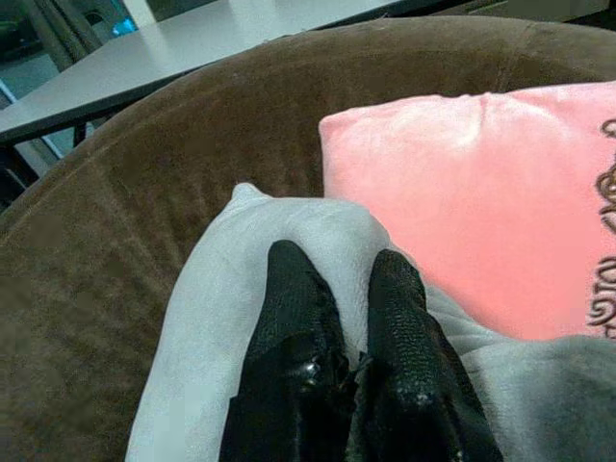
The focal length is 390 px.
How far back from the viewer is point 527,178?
0.252 meters

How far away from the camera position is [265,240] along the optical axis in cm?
11.1

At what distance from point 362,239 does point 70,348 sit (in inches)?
19.02

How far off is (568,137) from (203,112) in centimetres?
35.5

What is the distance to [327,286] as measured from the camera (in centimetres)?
7.3

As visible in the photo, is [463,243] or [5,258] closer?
[463,243]

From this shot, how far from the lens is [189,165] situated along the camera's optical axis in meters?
0.448

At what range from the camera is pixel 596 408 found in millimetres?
66

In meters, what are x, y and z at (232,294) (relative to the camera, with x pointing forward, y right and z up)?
(0.112, -0.022, -0.019)

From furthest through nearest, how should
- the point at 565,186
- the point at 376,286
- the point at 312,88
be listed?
the point at 312,88 → the point at 565,186 → the point at 376,286

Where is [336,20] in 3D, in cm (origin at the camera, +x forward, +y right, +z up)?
(49.2, 3.4, 26.2)

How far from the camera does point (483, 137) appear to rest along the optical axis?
263 millimetres

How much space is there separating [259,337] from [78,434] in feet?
1.701

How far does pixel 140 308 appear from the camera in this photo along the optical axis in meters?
0.479

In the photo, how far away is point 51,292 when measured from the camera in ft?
1.442

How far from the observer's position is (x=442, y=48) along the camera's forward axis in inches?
14.31

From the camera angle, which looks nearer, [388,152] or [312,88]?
[388,152]

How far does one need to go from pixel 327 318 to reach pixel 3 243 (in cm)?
50.4

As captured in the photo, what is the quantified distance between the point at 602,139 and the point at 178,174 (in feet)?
1.289

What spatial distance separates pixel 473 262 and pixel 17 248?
46.9 cm

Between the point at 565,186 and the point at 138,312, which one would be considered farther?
the point at 138,312

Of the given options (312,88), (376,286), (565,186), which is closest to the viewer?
(376,286)

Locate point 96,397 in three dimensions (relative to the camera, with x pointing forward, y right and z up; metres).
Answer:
(0.466, -0.255, -0.203)
